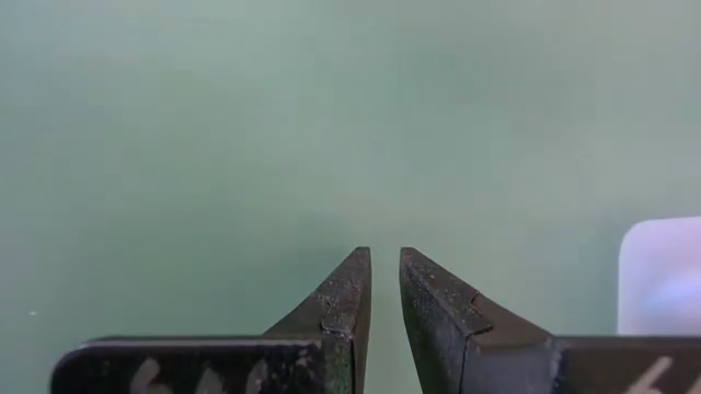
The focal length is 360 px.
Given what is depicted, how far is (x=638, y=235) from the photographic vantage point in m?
0.176

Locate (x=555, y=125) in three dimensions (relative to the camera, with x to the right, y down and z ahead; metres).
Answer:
(0.094, -0.035, 0.163)

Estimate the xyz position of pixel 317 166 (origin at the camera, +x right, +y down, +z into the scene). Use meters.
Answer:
(-0.013, -0.012, 0.124)

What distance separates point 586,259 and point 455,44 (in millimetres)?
120

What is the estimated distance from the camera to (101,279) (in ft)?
0.332

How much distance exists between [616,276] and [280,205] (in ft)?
0.564

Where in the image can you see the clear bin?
(661, 273)

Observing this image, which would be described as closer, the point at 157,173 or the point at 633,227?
the point at 157,173

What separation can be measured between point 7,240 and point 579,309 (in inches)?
8.62

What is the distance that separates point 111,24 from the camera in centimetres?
10.2

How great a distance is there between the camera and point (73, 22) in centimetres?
9.9

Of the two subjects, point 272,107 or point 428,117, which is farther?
point 428,117

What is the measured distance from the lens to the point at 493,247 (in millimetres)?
151

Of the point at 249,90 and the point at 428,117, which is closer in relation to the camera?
the point at 249,90

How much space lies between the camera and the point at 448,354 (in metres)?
0.067

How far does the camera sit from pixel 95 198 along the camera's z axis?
0.332ft

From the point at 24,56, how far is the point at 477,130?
15.1 cm

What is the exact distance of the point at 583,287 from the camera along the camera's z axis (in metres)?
0.170
